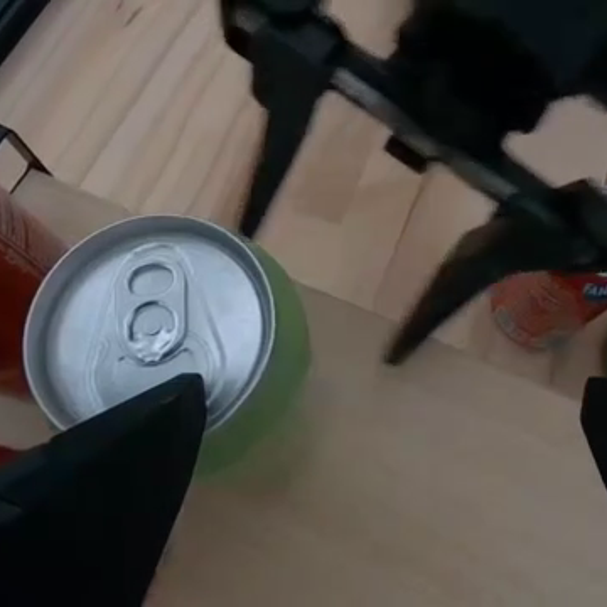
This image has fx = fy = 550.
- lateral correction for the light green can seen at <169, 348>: left
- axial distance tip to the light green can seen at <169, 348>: 0.007 metres
